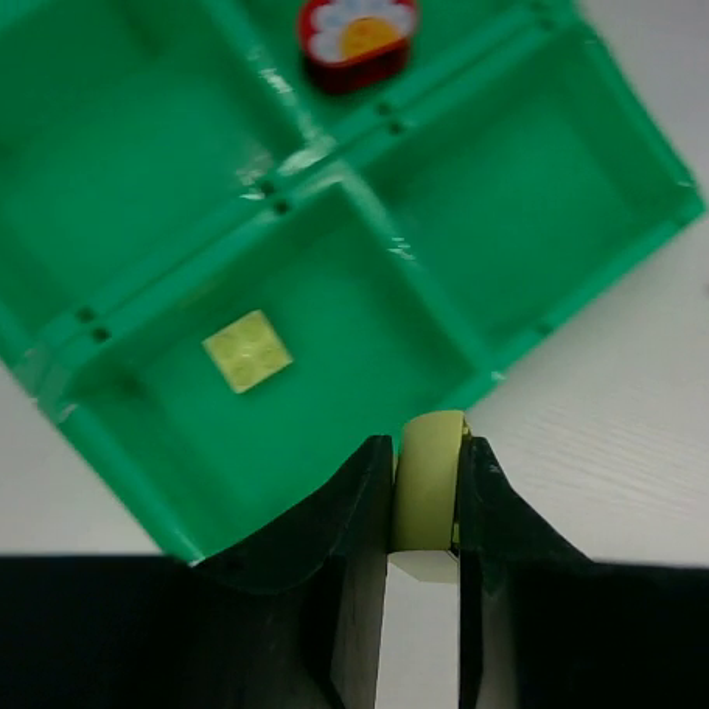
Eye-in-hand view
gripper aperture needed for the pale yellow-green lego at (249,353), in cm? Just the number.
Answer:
3.2
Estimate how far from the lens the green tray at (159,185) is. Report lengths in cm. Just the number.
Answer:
31.4
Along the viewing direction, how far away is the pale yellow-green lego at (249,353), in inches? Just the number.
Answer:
11.9
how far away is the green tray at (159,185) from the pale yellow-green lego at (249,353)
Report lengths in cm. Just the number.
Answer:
10.2
